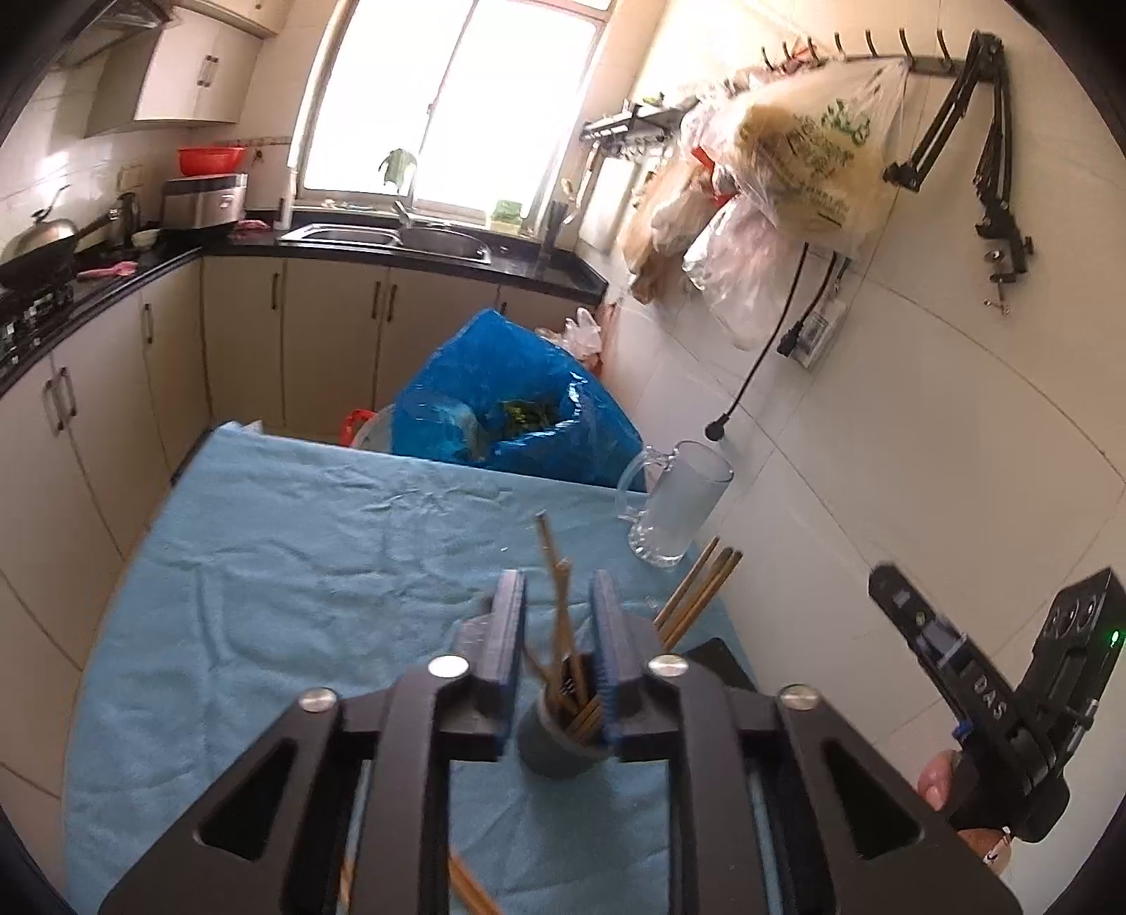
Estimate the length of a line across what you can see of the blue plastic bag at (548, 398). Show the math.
Real size ~ 39.0 cm
Opposite edges: (415, 377), (622, 411)
Apparent size = sqrt((622 - 415)**2 + (411 - 377)**2) = 210 px
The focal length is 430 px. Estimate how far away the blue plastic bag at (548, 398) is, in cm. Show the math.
Distance = focal length * real size / apparent size = 430 * 39.0 / 210 = 79.9 cm
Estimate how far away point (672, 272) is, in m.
0.939
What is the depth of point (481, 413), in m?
0.817
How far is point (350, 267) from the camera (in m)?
1.150
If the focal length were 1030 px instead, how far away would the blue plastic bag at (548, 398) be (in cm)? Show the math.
Distance = focal length * real size / apparent size = 1030 * 39.0 / 210 = 191.3 cm
